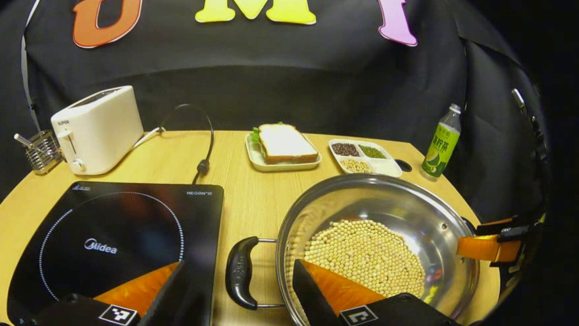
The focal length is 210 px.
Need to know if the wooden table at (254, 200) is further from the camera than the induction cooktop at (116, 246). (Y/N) Y
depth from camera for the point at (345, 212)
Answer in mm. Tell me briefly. The point at (345, 212) appears at a camera distance of 272 mm.
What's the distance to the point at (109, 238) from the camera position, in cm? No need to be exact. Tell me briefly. Measured from the camera, the point at (109, 238) is 15 cm away.
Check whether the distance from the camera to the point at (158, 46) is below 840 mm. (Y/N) Y
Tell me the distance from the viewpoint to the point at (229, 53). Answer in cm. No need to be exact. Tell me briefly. Along the camera's viewing axis, the point at (229, 53) is 48 cm out.
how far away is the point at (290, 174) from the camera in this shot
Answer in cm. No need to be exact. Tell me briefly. Seen from the camera, the point at (290, 174) lies at a depth of 39 cm.
